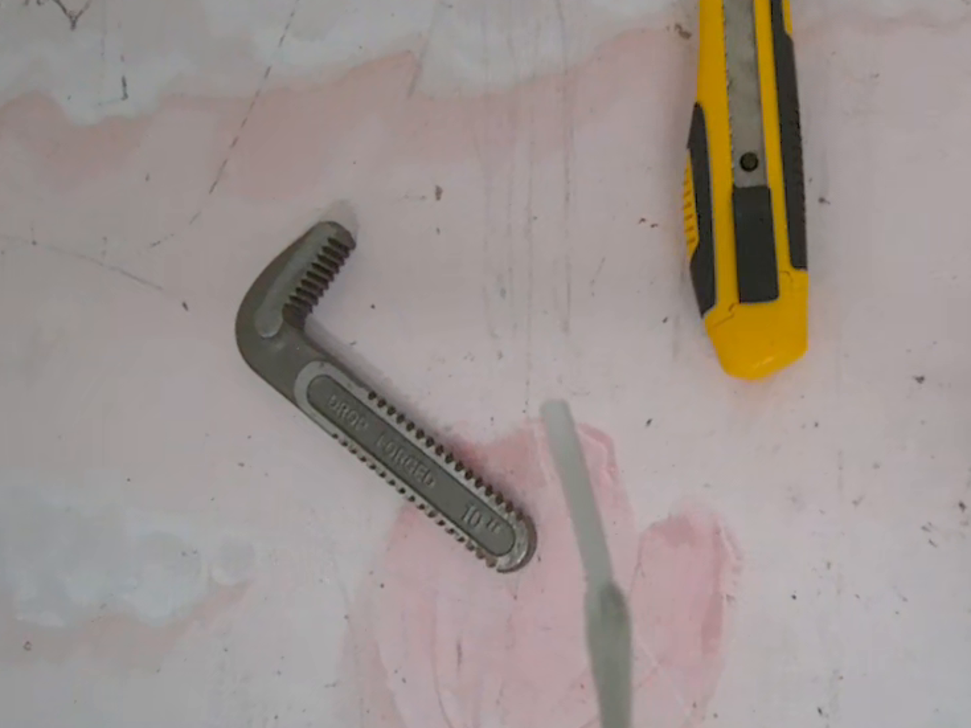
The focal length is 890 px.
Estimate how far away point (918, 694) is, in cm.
24.6
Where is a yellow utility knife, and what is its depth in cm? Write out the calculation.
Position in the image: (741, 148)
Edge pixels: (692, 119), (798, 115)
Apparent size = sqrt((798 - 692)^2 + (119 - 115)^2) = 106 px
Real size: about 3.1 cm
Depth = focal length * real size / apparent size = 890 * 3.1 / 106 = 26.0 cm
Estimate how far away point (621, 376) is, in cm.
27.6
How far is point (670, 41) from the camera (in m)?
0.29
